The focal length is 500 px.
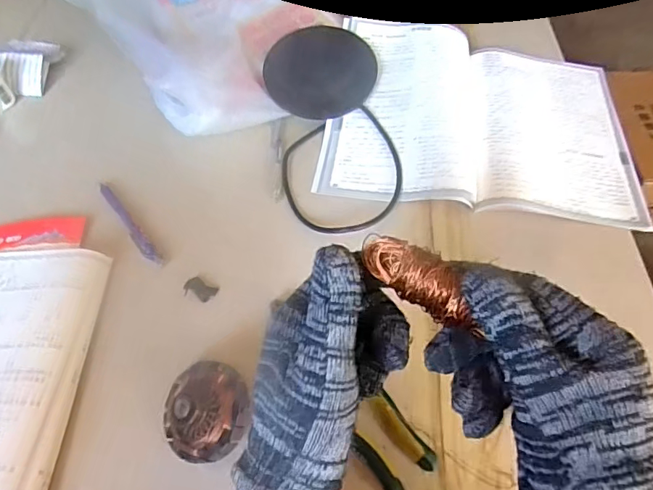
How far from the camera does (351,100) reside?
0.619 metres

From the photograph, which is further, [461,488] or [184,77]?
[184,77]

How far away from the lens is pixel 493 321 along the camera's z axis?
0.224 meters

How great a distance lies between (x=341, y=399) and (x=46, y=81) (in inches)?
25.97

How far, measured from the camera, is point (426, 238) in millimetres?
525

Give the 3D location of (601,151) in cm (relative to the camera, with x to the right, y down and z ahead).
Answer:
(32.9, -11.2, 59.3)

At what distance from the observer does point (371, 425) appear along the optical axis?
418 millimetres

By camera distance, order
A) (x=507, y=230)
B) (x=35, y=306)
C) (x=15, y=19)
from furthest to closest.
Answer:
(x=15, y=19) > (x=507, y=230) > (x=35, y=306)

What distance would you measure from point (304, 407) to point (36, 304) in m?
0.349

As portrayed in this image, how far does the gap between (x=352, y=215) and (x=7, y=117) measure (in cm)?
46.0

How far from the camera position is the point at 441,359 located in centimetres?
24.9

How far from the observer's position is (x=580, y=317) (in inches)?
8.81

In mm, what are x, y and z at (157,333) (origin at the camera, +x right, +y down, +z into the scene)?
(-155, 81, 456)

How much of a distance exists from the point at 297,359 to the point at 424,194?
0.352 meters

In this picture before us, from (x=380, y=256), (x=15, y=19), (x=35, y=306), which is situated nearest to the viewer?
(x=380, y=256)

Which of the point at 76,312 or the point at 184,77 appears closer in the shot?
the point at 76,312

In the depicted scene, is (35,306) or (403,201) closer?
(35,306)

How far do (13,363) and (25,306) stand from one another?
55mm

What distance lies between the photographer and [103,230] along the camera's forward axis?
1.724 feet

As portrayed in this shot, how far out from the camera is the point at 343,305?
23.1 cm

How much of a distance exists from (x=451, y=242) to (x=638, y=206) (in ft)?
0.699

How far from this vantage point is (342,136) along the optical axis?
601 millimetres

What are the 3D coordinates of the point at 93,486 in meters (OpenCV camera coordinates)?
(-0.185, 0.192, 0.392)
